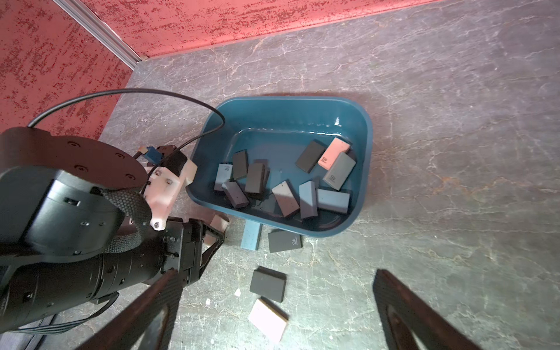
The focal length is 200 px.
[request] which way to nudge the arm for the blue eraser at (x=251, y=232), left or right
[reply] Left
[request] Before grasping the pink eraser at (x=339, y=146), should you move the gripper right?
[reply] Yes
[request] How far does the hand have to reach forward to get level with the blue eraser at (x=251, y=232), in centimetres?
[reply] About 16 centimetres
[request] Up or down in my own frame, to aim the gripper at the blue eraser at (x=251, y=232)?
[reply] Down
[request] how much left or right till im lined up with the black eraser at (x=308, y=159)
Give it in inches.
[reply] Right by 2 inches
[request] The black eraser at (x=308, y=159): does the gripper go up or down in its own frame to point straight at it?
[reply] Down
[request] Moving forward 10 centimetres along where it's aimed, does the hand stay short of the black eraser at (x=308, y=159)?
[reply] Yes
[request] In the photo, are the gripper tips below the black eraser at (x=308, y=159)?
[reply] Yes
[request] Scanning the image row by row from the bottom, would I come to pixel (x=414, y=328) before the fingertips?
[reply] Yes
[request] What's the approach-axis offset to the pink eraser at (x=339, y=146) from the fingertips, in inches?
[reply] About 8 inches
